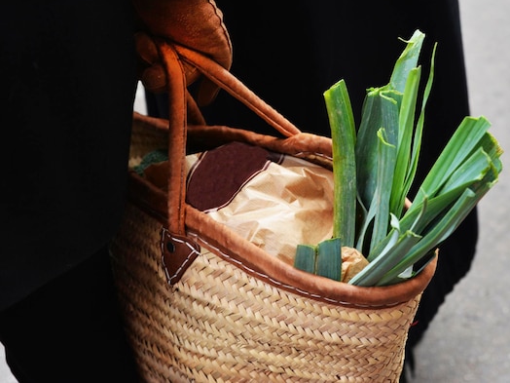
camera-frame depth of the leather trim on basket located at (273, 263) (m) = 1.358
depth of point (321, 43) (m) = 1.774
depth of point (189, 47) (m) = 1.486
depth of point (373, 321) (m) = 1.383
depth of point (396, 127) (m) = 1.385
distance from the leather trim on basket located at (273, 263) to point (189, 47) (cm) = 29.5
